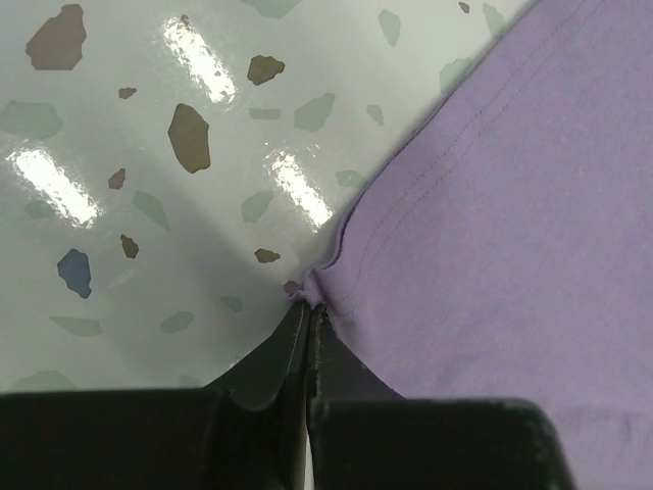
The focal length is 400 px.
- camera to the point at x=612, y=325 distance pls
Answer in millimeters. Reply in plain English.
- The range from the camera to the point at x=612, y=325 is 209 mm.
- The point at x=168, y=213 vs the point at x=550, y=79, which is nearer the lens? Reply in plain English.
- Looking at the point at x=168, y=213 and the point at x=550, y=79, what sits nearer the lens is the point at x=168, y=213.
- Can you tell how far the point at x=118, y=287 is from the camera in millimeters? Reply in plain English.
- The z-distance from the camera to the point at x=118, y=287 is 130 mm.
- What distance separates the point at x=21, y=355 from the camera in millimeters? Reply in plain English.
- The point at x=21, y=355 is at a depth of 126 mm.
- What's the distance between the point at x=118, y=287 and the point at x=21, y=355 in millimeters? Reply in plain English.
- The point at x=118, y=287 and the point at x=21, y=355 are 36 mm apart.
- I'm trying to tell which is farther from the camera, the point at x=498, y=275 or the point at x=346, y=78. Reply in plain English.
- In terms of distance to the camera, between the point at x=498, y=275 and the point at x=346, y=78 the larger belongs to the point at x=498, y=275.
